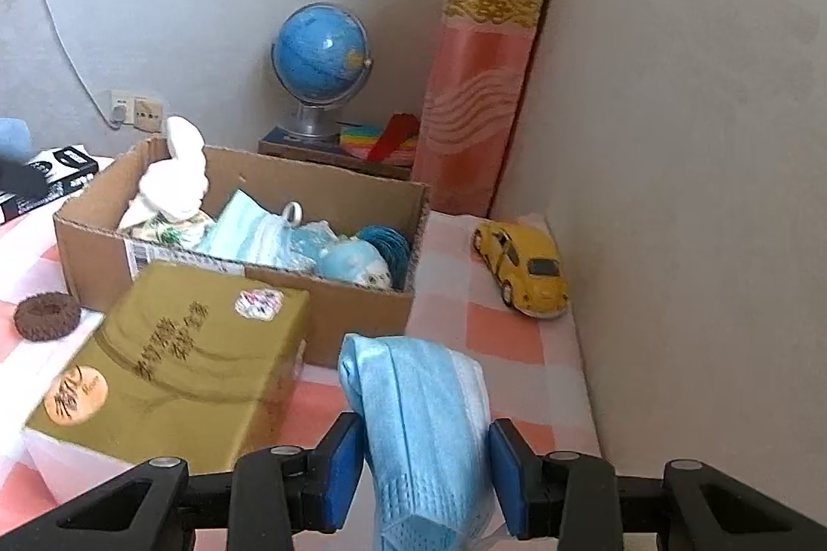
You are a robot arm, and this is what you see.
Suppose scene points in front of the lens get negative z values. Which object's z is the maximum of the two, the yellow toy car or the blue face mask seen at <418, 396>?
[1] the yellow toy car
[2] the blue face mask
[2] the blue face mask

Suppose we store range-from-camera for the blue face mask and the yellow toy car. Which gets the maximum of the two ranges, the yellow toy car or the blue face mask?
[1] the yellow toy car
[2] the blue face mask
[1] the yellow toy car

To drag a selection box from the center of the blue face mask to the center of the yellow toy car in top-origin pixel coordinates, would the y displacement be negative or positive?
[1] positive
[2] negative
[2] negative

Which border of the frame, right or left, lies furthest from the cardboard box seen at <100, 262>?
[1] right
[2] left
[1] right

